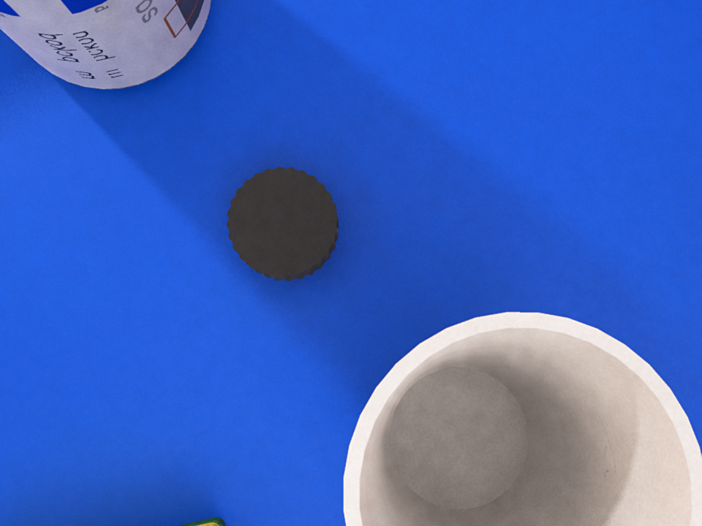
**how much farther is the cap @ x=283, y=223 compared to the spot at x=586, y=504
A: 2 cm
B: 7 cm
C: 13 cm
D: 4 cm**
D

**how much farther is the spot at x=411, y=513 compared to the spot at x=608, y=377
A: 5 cm
B: 18 cm
C: 9 cm
D: 36 cm**
A

**how much farther is the cup @ x=523, y=433 compared to the spot at x=559, y=513
A: 2 cm
B: 7 cm
C: 4 cm
D: 14 cm**
C

**Camera-to-spot at x=255, y=229 range?
A: 36 cm
B: 22 cm**
B

**So how far away from us is the spot at x=76, y=426 in this picture?
A: 16 cm
B: 23 cm**
B

**distance camera the spot at x=85, y=343
A: 7 cm
B: 4 cm
C: 13 cm
D: 24 cm**
D

**How distant is the cap @ x=283, y=223 from the cup @ x=523, y=433?
A: 4 cm
B: 10 cm
C: 6 cm**
B

